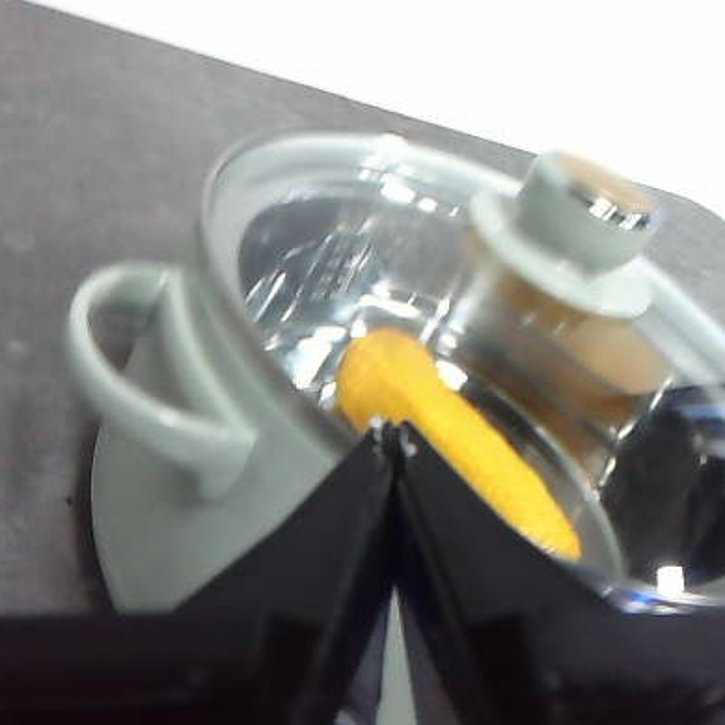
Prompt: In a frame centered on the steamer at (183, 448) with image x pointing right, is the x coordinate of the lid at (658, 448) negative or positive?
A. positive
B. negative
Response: A.

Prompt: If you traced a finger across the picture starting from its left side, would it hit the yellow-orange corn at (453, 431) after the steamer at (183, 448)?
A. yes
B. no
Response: A.

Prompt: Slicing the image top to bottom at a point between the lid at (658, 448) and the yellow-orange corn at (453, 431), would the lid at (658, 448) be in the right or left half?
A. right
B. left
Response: A.

